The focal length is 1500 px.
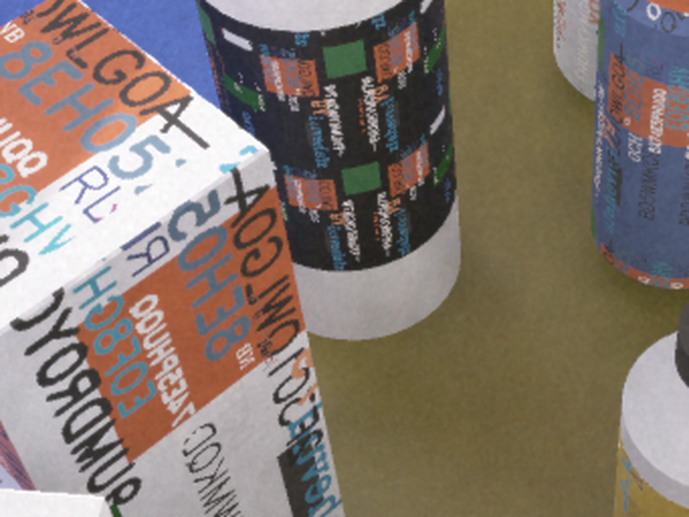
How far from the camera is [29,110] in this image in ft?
1.082

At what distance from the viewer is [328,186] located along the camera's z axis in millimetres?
479

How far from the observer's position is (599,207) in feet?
1.751

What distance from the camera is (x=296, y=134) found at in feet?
1.516

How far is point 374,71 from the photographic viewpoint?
1.458ft

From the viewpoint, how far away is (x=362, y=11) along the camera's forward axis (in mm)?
426

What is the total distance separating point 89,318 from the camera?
0.308m

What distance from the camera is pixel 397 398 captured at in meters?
0.526

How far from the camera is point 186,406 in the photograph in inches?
13.76
